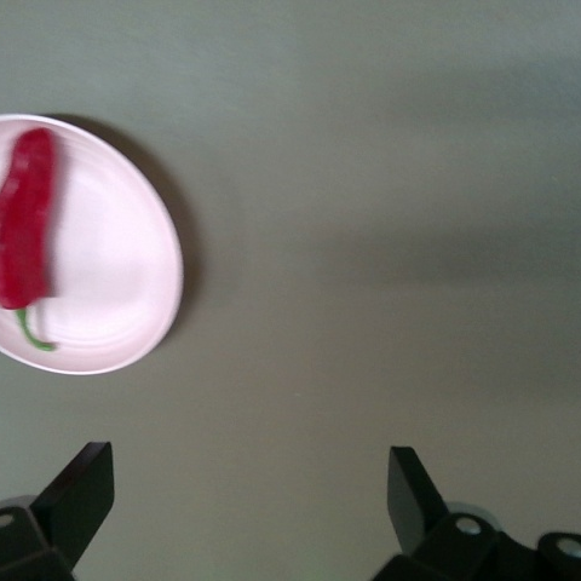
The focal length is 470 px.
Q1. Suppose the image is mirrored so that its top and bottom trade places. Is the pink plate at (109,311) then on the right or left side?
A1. Left.

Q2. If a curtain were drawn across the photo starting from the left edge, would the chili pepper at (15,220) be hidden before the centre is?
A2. Yes.

